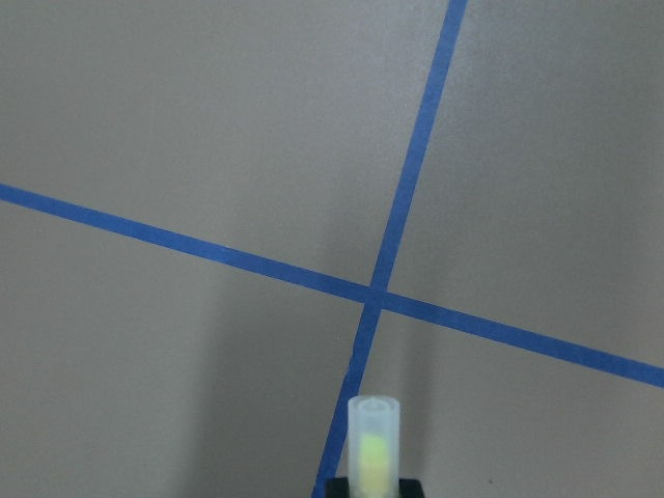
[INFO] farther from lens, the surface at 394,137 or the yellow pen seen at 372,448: the surface at 394,137
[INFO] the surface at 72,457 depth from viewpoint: 290 mm
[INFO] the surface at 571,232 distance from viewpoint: 266 mm
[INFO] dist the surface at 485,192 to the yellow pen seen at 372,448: 175 mm
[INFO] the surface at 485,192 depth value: 273 mm
